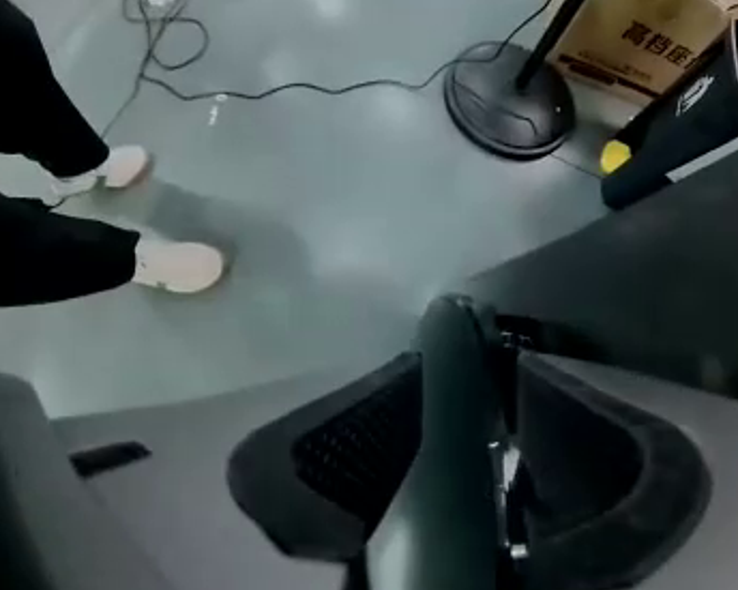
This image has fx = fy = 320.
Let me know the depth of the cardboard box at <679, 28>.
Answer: 0.382 meters
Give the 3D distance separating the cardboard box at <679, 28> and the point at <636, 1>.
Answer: 0.159 meters
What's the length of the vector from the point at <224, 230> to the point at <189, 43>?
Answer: 0.616 meters
